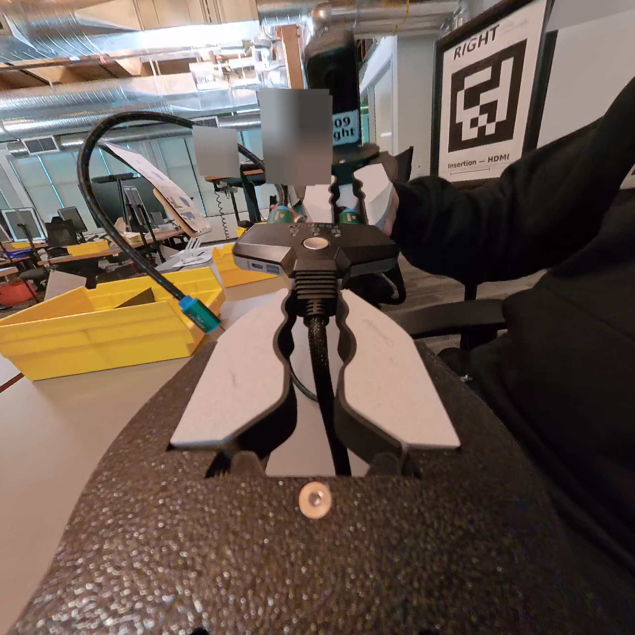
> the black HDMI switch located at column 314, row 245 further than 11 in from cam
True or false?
false
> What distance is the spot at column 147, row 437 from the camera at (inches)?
about 2.5 in
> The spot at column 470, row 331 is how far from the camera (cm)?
about 47.3 cm
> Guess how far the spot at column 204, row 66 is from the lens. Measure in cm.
about 434.1 cm
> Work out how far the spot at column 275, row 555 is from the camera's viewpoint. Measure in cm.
about 4.2 cm
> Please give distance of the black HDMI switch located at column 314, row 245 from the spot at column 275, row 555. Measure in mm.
about 136 mm
